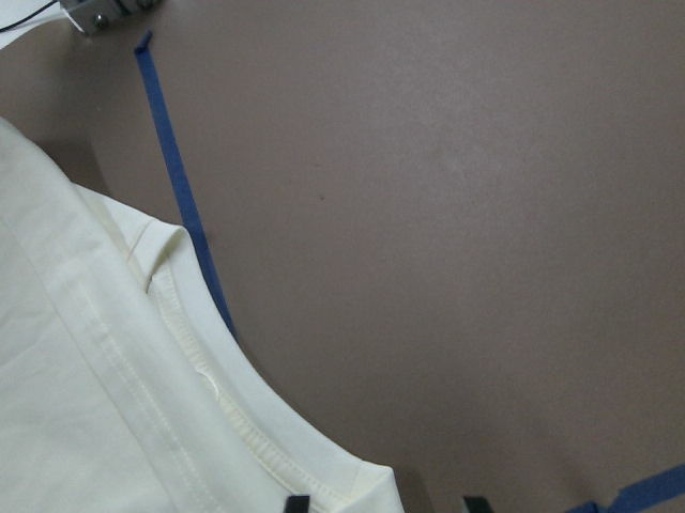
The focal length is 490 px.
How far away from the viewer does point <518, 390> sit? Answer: 22.4 centimeters
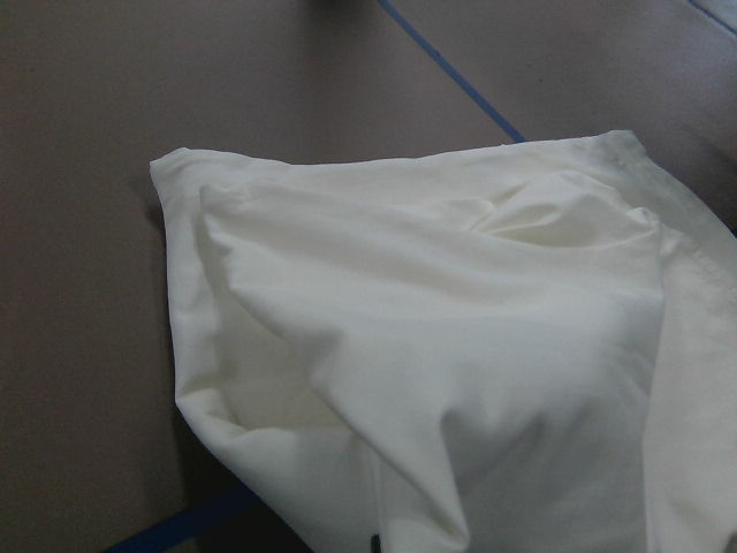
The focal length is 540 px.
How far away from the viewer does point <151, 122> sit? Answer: 30.9 centimeters
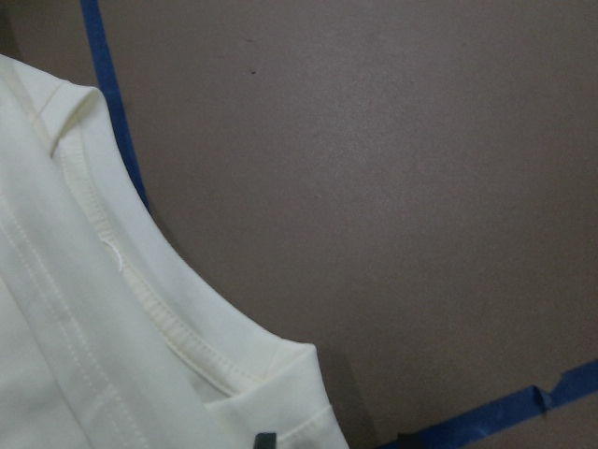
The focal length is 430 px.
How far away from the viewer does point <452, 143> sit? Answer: 20.2 centimeters
